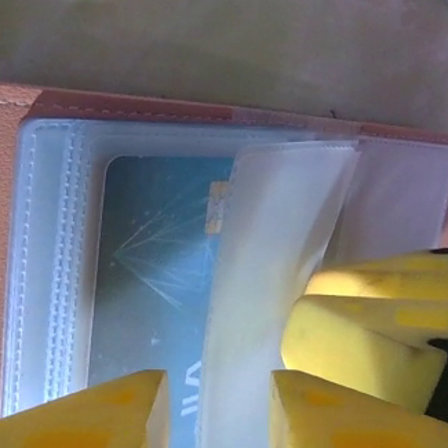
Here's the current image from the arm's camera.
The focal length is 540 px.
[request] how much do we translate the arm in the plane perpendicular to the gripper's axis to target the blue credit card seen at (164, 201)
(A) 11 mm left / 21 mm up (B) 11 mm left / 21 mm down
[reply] (A)
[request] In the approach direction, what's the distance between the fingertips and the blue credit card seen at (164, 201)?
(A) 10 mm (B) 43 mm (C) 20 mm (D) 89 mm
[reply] (C)
